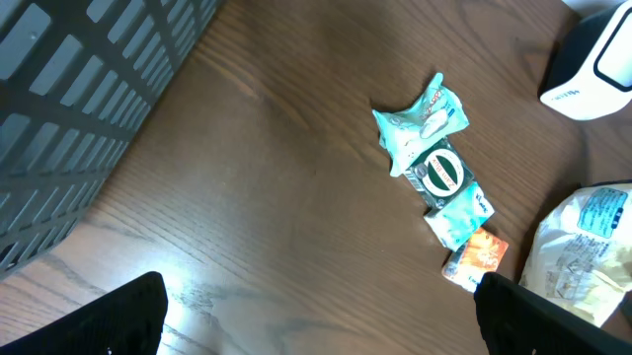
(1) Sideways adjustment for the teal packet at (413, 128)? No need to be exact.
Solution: 11 centimetres right
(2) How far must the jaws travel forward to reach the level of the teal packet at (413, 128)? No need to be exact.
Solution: 27 centimetres
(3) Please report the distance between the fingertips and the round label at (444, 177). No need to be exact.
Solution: 32 centimetres
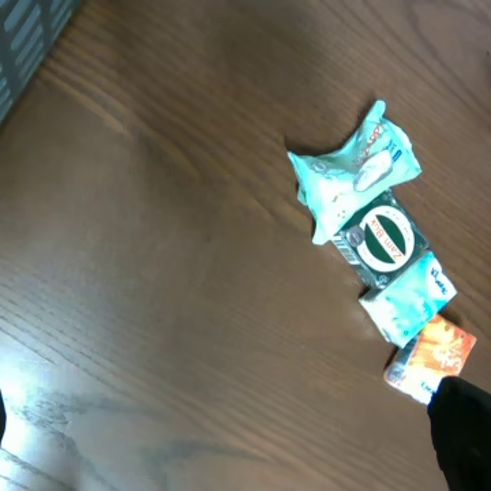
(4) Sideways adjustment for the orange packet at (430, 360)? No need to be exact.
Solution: 19 centimetres right
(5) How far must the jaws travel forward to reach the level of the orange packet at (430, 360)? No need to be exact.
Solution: 23 centimetres
